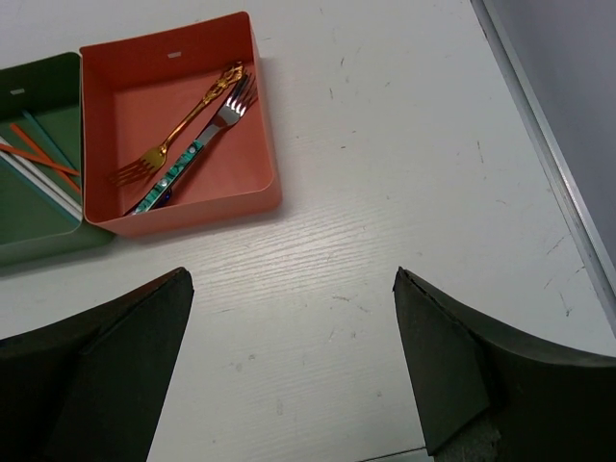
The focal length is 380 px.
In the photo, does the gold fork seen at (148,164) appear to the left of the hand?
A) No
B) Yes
B)
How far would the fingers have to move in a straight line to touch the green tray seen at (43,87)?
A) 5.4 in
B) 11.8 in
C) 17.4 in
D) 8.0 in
C)
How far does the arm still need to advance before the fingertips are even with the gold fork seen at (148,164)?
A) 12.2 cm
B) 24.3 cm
B)
